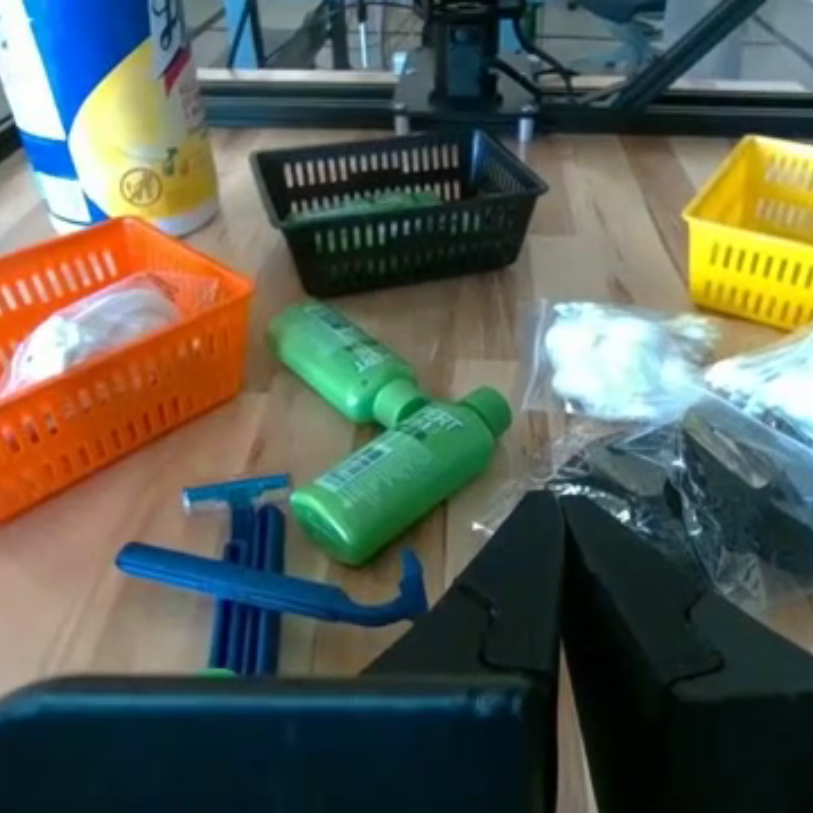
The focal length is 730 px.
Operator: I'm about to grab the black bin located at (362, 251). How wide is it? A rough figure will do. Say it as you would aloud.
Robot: One hundred forty-six millimetres
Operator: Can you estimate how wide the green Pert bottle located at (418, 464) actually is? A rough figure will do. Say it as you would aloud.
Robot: Thirty-six millimetres
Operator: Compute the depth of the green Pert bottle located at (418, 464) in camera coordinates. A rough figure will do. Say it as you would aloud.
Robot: Two hundred eighty-six millimetres
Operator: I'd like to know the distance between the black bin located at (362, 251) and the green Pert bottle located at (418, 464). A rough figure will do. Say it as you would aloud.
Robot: One hundred seventy-three millimetres
